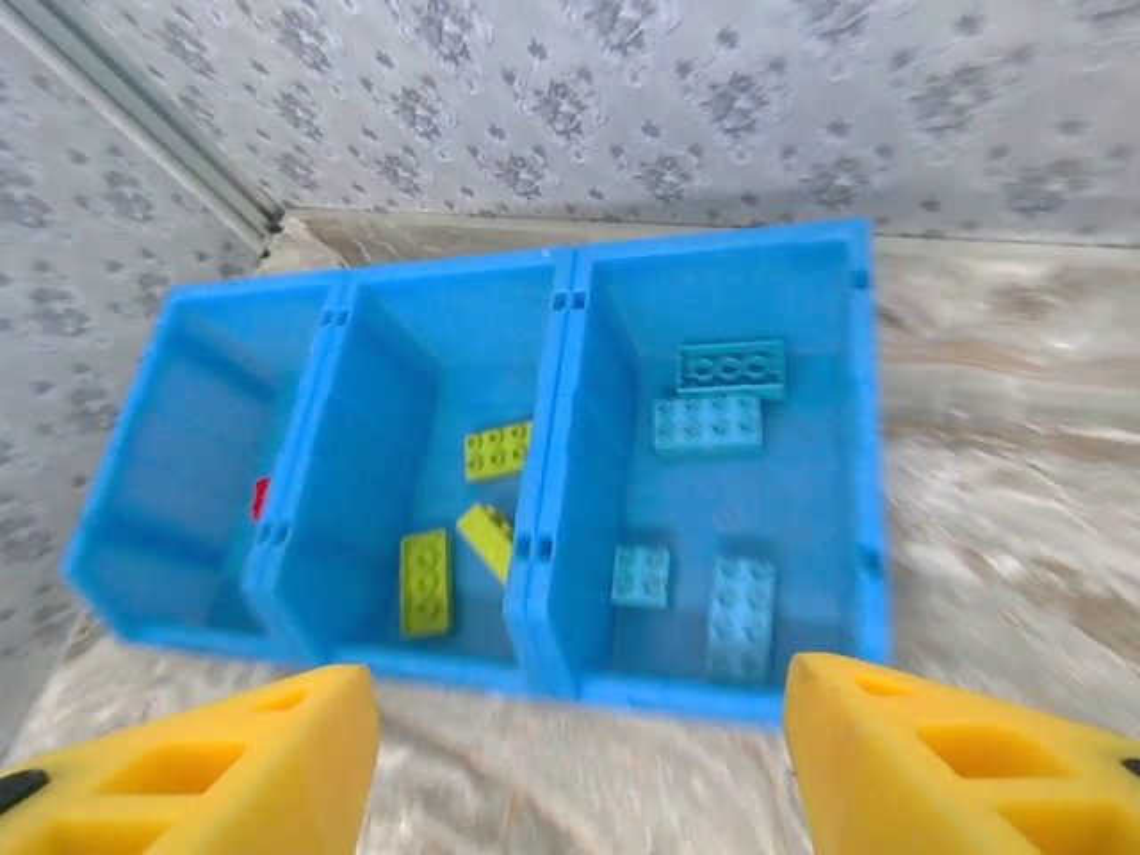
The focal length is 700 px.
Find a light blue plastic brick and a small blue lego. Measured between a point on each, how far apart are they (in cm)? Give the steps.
Light blue plastic brick: pixel (638, 565), depth ≈ 39.9 cm
Small blue lego: pixel (741, 606), depth ≈ 37.2 cm
Offset in the image plane ≈ 5.6 cm
Depth offset = 39.9 − 37.2 = 2.7 cm
Total distance = √(offset in the image plane² + depth offset²) = √(5.6² + 2.7²) = 6.2 cm
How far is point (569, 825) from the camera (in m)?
0.377
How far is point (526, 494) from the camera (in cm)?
33.9
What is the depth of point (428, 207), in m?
0.614
